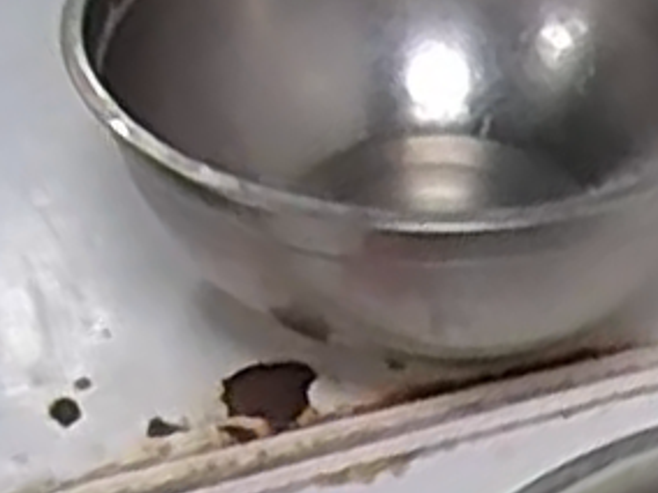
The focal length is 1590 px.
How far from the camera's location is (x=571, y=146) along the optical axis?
86.7 cm

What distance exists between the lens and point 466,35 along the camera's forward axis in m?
0.875

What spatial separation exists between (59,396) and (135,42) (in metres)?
0.183

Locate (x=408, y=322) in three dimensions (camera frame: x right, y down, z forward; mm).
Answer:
(33, 32, 665)

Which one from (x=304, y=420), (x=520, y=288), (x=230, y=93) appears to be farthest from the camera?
(x=230, y=93)

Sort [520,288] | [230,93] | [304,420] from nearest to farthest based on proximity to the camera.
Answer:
[520,288], [304,420], [230,93]

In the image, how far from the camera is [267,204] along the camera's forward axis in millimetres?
642

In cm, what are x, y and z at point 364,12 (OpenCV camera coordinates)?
(1.9, -12.4, 84.6)

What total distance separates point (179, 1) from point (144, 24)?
0.029 m

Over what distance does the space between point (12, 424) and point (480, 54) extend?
0.328m

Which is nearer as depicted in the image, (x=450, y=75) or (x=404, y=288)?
(x=404, y=288)

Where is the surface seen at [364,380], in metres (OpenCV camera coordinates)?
(0.017, 0.062, 0.738)

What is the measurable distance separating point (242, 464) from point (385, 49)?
26.7 centimetres

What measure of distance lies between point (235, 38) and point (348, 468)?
0.246 metres

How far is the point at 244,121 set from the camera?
2.736 feet

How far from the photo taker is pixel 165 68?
2.661 ft

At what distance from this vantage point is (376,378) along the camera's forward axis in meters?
0.738

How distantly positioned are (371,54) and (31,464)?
0.288 metres

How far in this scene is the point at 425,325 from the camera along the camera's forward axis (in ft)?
2.152

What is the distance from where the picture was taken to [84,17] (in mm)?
740

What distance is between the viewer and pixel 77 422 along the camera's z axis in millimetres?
736

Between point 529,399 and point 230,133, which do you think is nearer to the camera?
point 529,399
